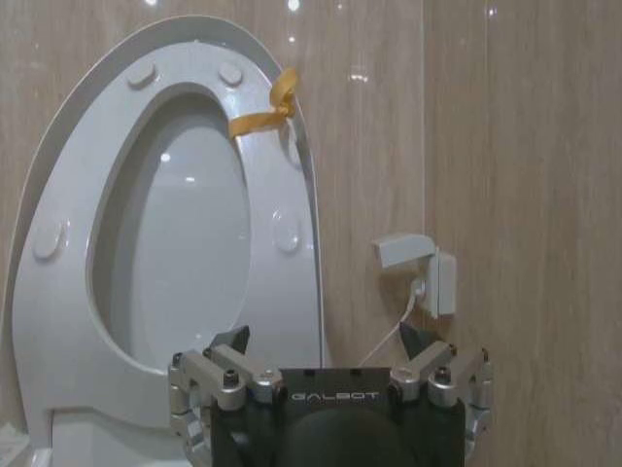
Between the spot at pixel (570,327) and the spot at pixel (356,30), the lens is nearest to the spot at pixel (570,327).
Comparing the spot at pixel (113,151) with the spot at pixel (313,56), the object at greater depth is the spot at pixel (313,56).
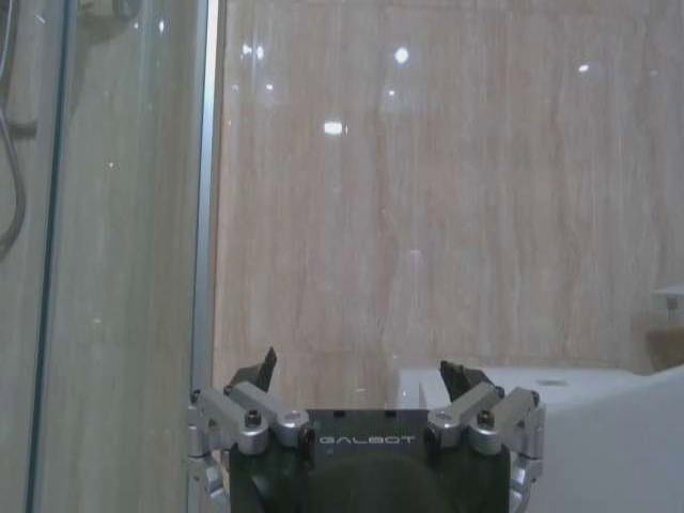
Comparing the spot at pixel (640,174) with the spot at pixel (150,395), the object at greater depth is the spot at pixel (640,174).
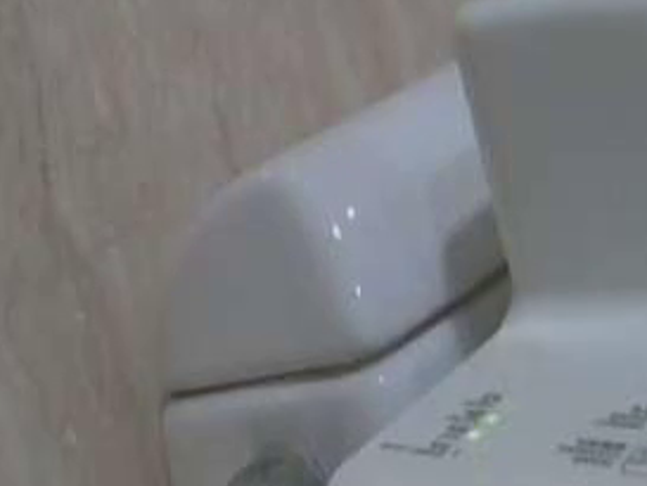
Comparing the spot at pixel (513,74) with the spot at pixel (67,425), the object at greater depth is the spot at pixel (67,425).
